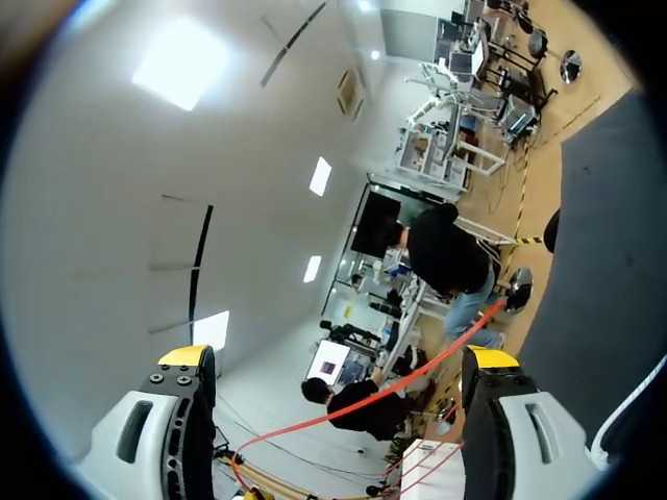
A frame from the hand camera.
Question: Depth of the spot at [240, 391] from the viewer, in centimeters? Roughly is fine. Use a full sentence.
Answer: The distance between the lens and the spot at [240, 391] is 247cm.

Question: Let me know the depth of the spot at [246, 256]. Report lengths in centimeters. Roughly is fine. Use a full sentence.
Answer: The spot at [246, 256] lies at roughly 252cm from the camera.

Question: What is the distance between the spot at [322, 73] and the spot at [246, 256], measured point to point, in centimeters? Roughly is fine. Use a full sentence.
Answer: Measured point to point, the spot at [322, 73] and the spot at [246, 256] are 273cm apart.

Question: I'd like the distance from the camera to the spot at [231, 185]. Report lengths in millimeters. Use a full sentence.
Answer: The z-distance from the camera to the spot at [231, 185] is 1870mm.

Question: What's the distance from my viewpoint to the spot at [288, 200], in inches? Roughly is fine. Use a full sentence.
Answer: Along the camera's viewing axis, the spot at [288, 200] is 117in out.

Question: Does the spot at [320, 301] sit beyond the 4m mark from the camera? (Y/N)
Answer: Y

